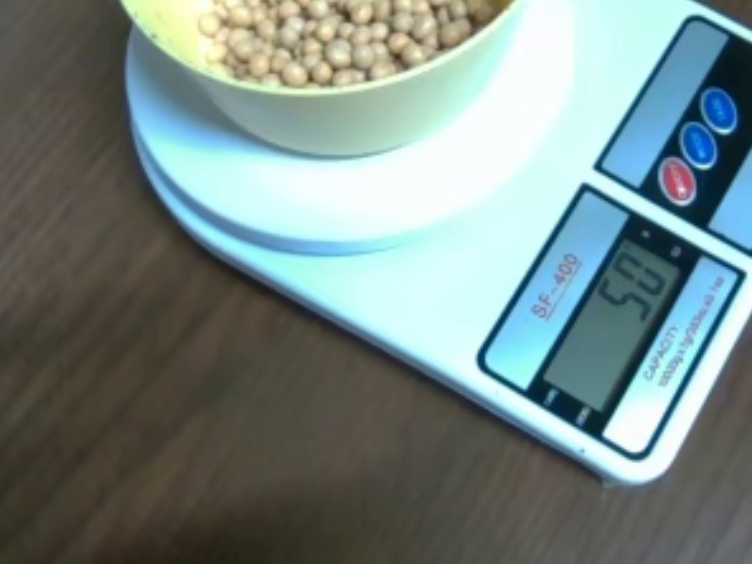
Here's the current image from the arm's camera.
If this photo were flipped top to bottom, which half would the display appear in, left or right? right
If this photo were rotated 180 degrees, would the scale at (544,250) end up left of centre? yes
